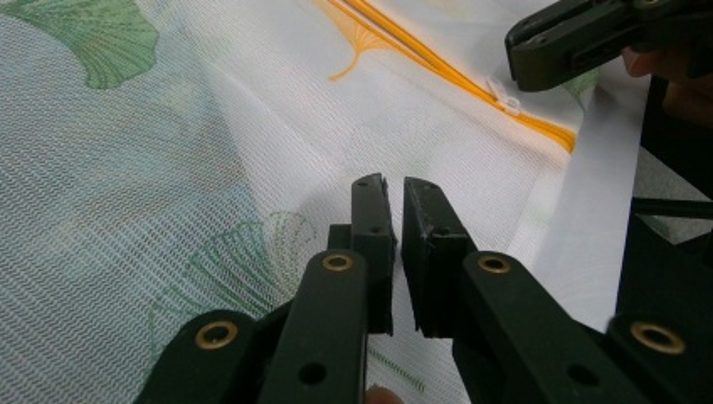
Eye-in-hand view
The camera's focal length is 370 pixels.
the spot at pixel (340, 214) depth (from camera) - 0.111m
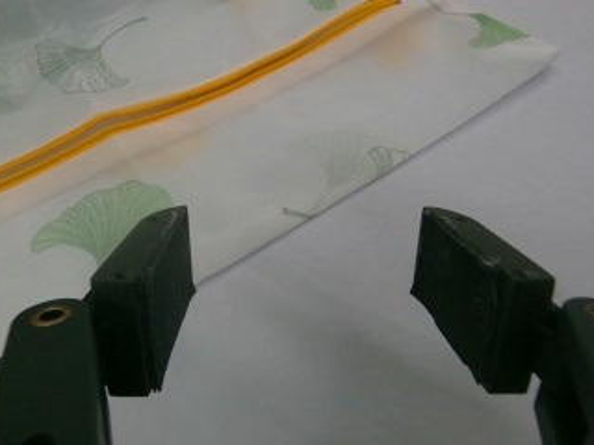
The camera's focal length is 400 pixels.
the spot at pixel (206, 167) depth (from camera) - 0.167m
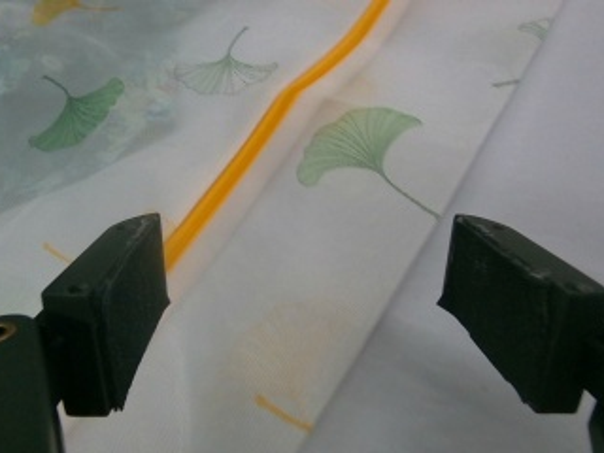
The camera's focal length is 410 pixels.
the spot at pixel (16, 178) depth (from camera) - 0.208m
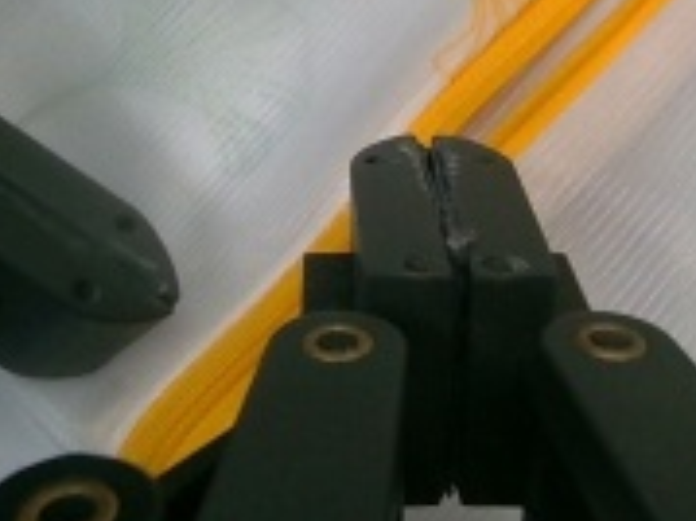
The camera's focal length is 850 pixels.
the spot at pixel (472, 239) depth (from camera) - 0.079m
